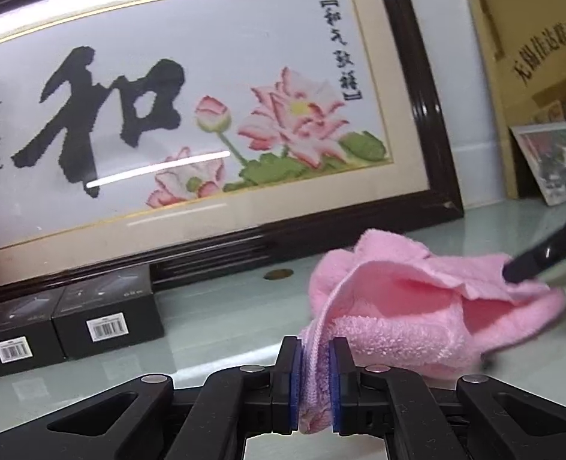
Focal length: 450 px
**Question:** What's the camera's distance to the point at (472, 114), in cm? A rough figure will do. Use a full sentence.
**Answer:** From where the picture was taken, the point at (472, 114) is about 67 cm away.

**Question:** Range to the point at (145, 120), in cm? A rough figure will do. Use a full sentence.
**Answer:** The camera is separated from the point at (145, 120) by 53 cm.

**Question:** how far is the point at (472, 114) from the point at (331, 197) in real life
Measure in cm. A rough figure will do. Reply in plain English.
**Answer:** Straight-line distance, the point at (331, 197) to the point at (472, 114): 30 cm.

**Question:** What's the extra depth of the point at (151, 295) beyond the point at (495, 350), in cm? A rough figure will do. Use a full sentence.
**Answer:** The distance from the camera to the point at (151, 295) exceeds that to the point at (495, 350) by 11 cm.

**Question:** what depth is the point at (180, 164) at
Measure in cm. A rough figure will do. Use a full sentence.
**Answer:** Seen from the camera, the point at (180, 164) lies at a depth of 54 cm.

